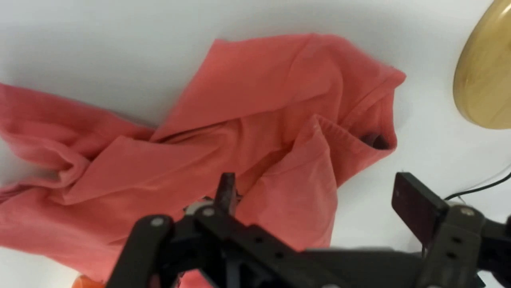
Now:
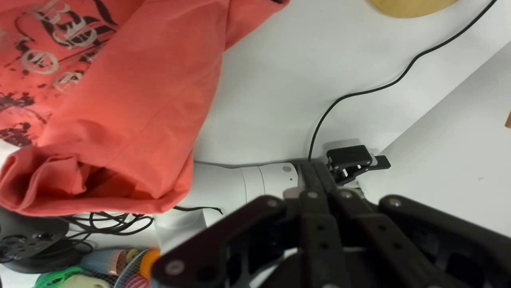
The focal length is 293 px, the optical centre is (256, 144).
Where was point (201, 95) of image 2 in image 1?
[320, 244]
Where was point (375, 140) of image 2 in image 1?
hidden
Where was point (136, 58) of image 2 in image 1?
[261, 226]
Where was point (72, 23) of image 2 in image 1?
hidden
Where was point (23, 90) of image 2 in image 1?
hidden
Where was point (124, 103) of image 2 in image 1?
hidden
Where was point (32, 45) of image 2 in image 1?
hidden
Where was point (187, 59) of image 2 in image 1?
[307, 218]
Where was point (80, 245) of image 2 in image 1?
out of view
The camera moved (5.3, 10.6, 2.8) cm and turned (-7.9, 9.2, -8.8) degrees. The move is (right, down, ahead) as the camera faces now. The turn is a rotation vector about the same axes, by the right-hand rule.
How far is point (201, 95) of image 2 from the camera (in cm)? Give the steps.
Match in image 1: (320, 244)
Lens distortion: small
Without the rotation = (320, 244) rotated by (7.9, -9.2, 8.8) degrees = (259, 204)
Parallax in y = 204 − 95 = 109 px
Pixels from centre = 204 − 144 = 60 px
Depth = (focal length × move down − pixels from centre × move ahead) ÷ parallax = (293 × 10.6 − 60 × 2.8) ÷ 109 = (3105.8 − 168) ÷ 109 = 2937.8 ÷ 109 = 27.0 cm
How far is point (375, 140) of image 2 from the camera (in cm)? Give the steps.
Match in image 1: hidden, so can't triangulate
Depth by eye ≈ 46.8 cm
